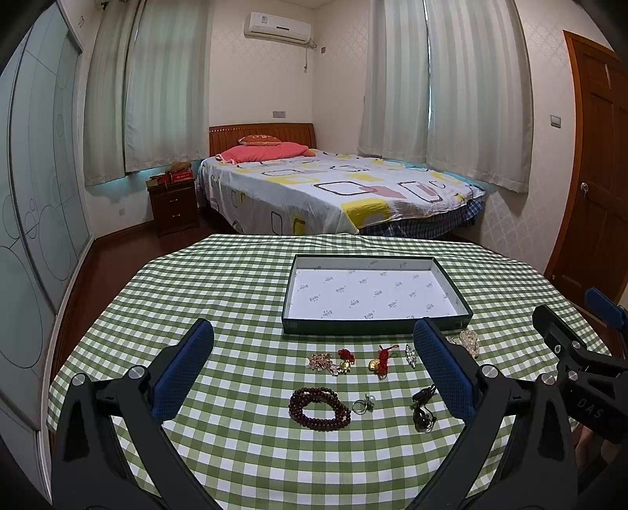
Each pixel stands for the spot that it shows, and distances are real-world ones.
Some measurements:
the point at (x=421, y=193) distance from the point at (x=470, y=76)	117.1 cm
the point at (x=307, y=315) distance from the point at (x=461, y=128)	181.8 cm
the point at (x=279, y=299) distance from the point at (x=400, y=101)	209.5 cm
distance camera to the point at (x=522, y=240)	131.2 cm
